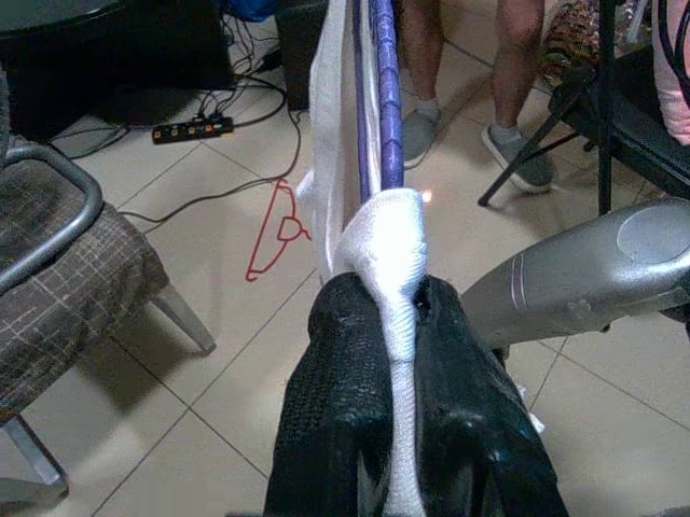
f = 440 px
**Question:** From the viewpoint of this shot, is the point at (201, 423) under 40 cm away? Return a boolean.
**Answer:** false

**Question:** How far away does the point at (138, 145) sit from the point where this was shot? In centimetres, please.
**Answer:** 126.9 cm

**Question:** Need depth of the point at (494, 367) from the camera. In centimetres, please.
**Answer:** 6.5 cm

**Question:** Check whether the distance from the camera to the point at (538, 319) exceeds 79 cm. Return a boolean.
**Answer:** false

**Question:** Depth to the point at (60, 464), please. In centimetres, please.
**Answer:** 83.6 cm

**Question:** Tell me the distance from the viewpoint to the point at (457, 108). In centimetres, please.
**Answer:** 136.4 cm

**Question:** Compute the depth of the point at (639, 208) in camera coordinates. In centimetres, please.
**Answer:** 35.4 cm

